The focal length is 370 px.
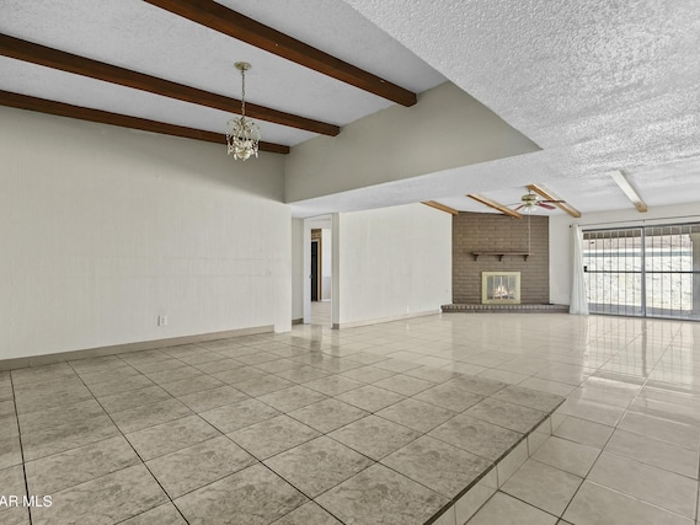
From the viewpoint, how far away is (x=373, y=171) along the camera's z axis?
4.60 m

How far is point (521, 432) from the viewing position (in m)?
2.36

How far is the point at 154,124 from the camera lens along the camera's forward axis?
15.5ft

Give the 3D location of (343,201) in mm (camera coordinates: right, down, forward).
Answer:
(-88, -944, 5720)

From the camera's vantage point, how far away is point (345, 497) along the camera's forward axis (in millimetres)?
1758

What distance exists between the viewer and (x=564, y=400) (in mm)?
3000

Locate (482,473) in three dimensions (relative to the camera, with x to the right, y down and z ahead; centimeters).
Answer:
(69, 109, 190)

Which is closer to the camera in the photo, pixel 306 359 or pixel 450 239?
pixel 306 359

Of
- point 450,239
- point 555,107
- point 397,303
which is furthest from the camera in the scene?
point 450,239

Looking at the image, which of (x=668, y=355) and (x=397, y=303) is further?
(x=397, y=303)

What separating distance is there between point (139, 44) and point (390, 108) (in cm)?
252

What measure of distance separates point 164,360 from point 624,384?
487 centimetres

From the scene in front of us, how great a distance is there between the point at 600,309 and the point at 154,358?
9.89m

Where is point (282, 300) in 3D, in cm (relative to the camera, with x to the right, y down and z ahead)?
(-112, 64, 624)

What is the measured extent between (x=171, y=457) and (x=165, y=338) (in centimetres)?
323

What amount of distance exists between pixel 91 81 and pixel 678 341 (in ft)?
27.8

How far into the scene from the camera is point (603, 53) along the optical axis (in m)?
1.90

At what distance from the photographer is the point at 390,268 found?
8.06m

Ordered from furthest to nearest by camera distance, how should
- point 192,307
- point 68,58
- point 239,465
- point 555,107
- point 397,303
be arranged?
point 397,303
point 192,307
point 68,58
point 555,107
point 239,465

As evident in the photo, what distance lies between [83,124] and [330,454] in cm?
469

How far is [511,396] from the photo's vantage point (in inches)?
121

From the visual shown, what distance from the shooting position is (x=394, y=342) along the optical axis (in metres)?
5.54
